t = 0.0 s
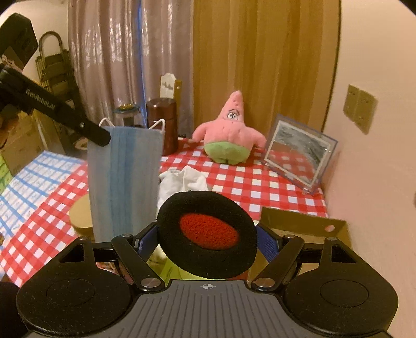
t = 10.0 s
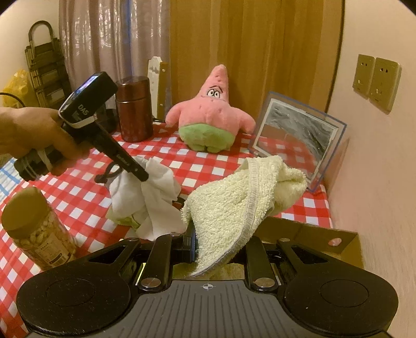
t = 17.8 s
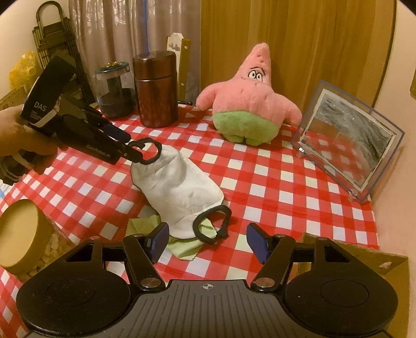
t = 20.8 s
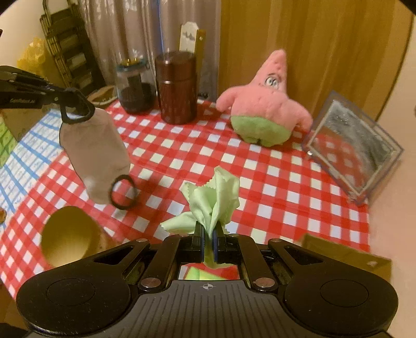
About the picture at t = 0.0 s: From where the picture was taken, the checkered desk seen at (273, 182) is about 57.5 centimeters away.
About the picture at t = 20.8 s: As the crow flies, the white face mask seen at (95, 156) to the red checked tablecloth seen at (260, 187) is 31.6 centimeters.
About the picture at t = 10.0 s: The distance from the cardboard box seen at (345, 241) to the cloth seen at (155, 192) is 34.7 centimeters.
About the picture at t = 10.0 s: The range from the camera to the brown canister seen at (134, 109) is 51.2 centimeters.
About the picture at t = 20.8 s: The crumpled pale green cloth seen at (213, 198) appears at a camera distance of 14.1 centimeters.
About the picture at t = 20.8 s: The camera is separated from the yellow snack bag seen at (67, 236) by 18.1 centimeters.
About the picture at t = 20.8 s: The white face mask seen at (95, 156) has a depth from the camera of 26.2 centimeters.
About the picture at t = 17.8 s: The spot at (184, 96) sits 100.2 centimeters from the camera.
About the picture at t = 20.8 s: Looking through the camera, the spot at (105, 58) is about 155.5 centimeters away.
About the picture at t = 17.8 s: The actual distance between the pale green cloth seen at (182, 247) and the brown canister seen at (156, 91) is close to 36.3 centimeters.
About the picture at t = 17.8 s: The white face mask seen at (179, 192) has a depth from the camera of 30.7 centimeters.
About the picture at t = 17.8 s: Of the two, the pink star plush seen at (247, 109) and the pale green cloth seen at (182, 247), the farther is the pink star plush.
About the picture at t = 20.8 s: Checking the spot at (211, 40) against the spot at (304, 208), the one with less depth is the spot at (304, 208).
